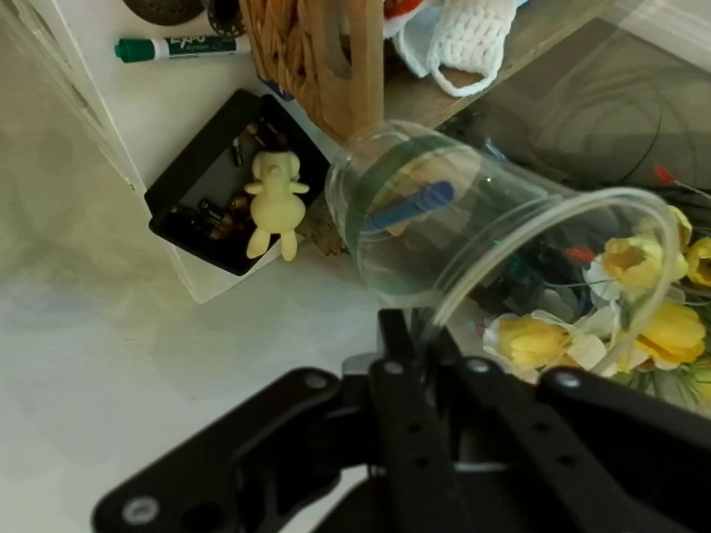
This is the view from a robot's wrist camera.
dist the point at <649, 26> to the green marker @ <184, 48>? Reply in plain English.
The Euclidean distance from the point at <649, 26> to the green marker @ <184, 48> measures 427 millimetres.

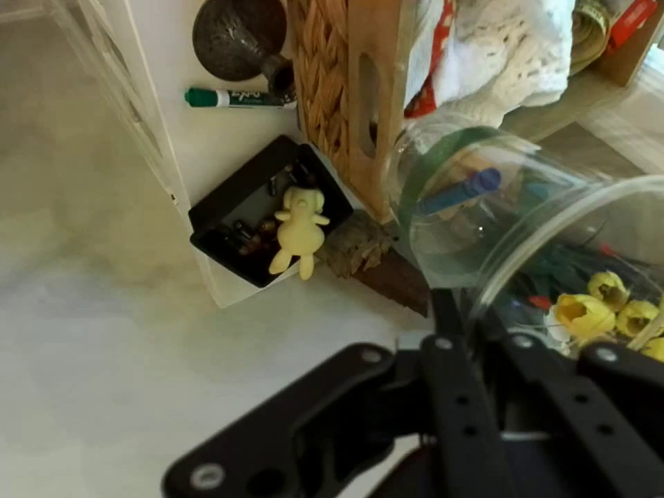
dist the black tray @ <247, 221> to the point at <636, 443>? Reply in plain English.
The Euclidean distance from the black tray @ <247, 221> to the point at <636, 443> measures 625 millimetres.

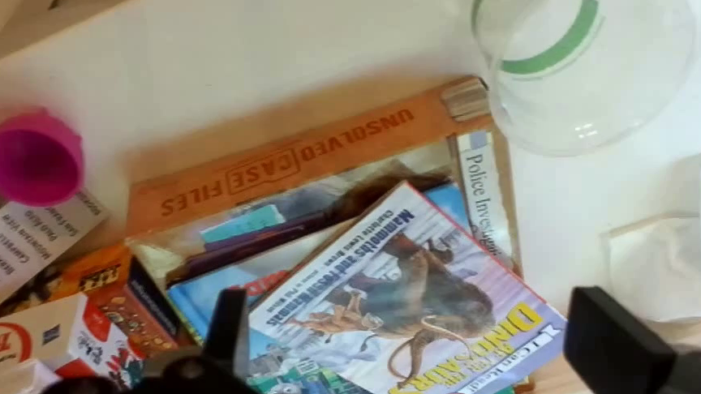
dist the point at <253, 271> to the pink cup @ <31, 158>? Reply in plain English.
The Euclidean distance from the point at <253, 271> to the pink cup @ <31, 158> measures 161 millimetres.

